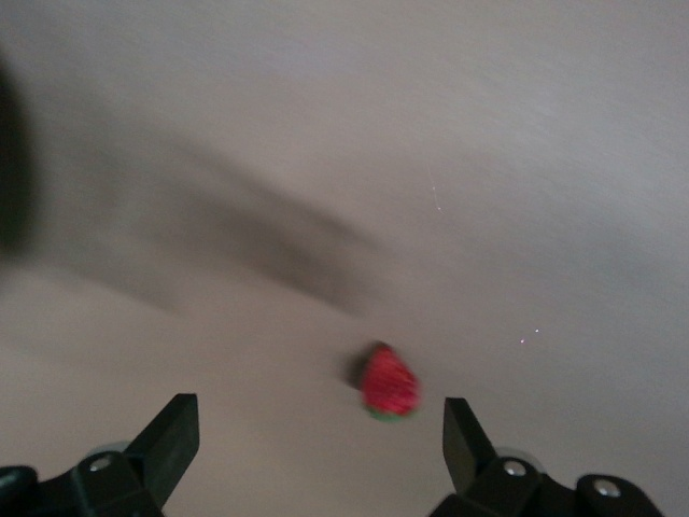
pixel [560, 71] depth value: 17 centimetres
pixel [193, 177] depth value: 19 centimetres
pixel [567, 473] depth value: 26 centimetres
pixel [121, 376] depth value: 23 centimetres
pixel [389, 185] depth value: 19 centimetres
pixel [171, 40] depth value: 17 centimetres
